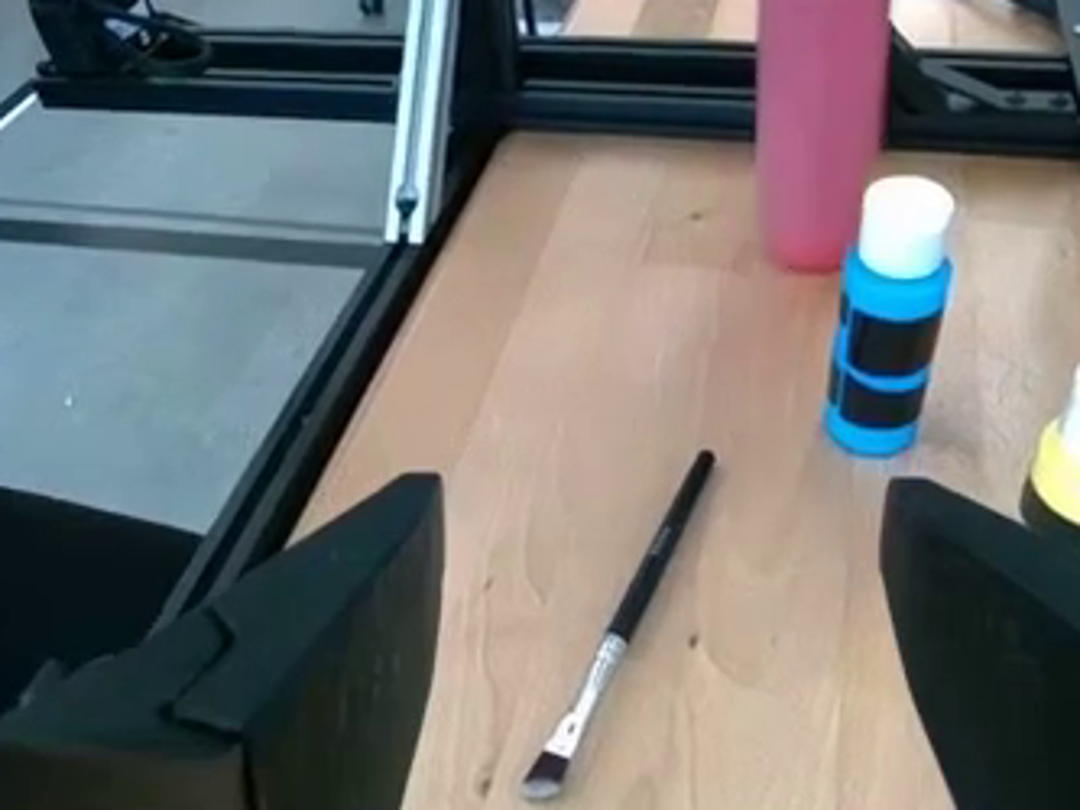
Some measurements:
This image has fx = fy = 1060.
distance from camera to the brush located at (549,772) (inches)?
11.5
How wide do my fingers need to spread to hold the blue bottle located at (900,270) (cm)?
3.2
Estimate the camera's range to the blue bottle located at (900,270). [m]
0.331
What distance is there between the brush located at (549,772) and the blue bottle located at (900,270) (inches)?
7.2
